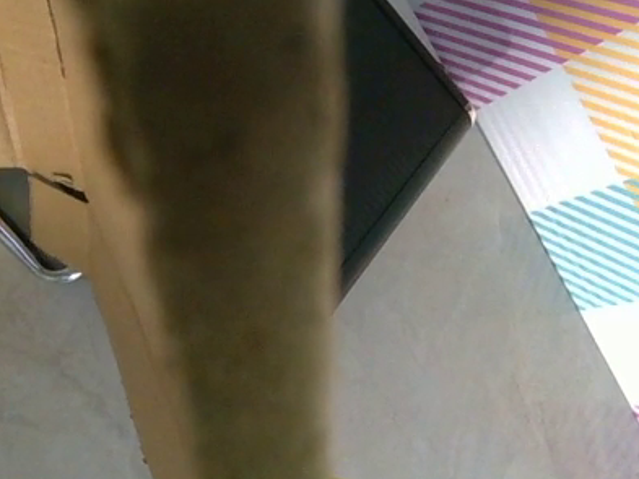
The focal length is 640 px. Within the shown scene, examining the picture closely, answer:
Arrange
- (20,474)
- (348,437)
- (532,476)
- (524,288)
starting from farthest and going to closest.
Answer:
(524,288) > (532,476) > (348,437) > (20,474)

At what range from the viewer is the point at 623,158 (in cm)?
42.9

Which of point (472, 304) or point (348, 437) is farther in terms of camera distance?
point (472, 304)

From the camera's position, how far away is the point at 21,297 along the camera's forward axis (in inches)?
11.69

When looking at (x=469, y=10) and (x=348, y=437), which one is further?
(x=469, y=10)

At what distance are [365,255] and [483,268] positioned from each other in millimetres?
162

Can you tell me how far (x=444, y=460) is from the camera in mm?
407

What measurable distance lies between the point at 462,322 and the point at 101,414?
0.811 feet

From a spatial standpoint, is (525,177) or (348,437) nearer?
(348,437)

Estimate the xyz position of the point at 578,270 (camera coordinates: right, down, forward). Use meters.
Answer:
(0.193, 0.024, 0.491)

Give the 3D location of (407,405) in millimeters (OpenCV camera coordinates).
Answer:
(55, 104, 401)

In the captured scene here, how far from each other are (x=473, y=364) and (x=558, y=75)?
0.20 m

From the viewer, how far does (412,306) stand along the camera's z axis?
420 millimetres

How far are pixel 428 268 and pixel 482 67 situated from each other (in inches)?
6.02

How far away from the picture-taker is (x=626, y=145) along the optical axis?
0.42m

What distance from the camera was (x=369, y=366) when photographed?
1.289 feet

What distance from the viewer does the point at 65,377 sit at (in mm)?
299

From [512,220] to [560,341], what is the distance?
3.86 inches

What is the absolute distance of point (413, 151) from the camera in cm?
36.0

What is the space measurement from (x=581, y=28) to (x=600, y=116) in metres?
0.06

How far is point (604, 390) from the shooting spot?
1.643ft

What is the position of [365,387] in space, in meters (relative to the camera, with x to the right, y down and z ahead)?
(0.027, 0.090, 0.388)

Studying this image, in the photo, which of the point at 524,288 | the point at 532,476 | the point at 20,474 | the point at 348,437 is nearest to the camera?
the point at 20,474
